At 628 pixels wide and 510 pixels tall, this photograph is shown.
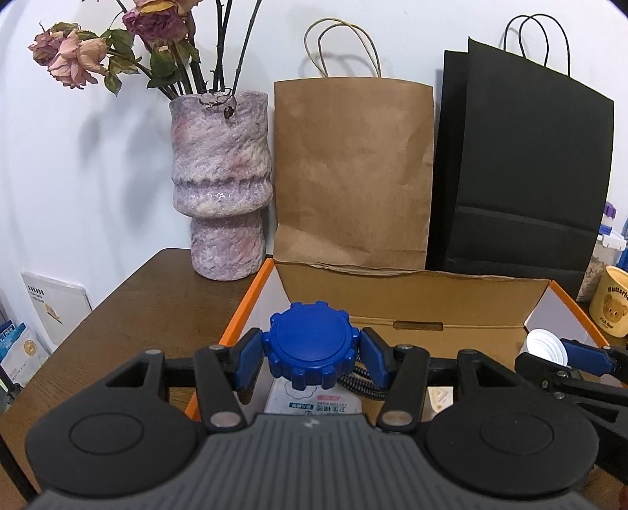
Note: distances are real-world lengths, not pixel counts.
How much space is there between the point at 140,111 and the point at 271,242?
0.338 metres

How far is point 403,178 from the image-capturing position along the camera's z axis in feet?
1.105

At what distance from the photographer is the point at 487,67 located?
22.7 cm

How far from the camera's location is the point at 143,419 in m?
0.052

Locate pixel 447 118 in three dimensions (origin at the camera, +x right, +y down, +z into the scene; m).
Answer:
(0.169, -0.180, 0.308)

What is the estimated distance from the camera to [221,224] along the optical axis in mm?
353

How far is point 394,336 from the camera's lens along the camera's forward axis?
294mm

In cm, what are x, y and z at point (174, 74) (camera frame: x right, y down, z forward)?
(-16.3, -22.1, 26.5)

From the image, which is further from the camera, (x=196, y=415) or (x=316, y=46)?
(x=316, y=46)

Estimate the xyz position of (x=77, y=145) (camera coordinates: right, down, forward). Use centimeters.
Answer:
(-50.0, -24.7, 43.3)

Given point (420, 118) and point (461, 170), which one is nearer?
point (461, 170)

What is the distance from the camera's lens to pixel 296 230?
40.0 cm

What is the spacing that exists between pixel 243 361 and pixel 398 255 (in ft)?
0.973

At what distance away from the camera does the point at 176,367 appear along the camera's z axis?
0.304 ft

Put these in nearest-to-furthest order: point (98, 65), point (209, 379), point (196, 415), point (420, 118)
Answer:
point (209, 379), point (196, 415), point (98, 65), point (420, 118)

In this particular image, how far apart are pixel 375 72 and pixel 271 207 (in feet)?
0.813

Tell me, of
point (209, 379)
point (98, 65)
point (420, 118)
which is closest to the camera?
point (209, 379)

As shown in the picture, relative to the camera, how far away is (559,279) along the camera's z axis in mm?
307

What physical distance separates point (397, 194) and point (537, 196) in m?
0.184

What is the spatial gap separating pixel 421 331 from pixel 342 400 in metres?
0.162

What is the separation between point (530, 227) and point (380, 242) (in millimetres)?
203

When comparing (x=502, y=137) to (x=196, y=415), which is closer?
(x=196, y=415)

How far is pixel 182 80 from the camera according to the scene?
27.1 cm
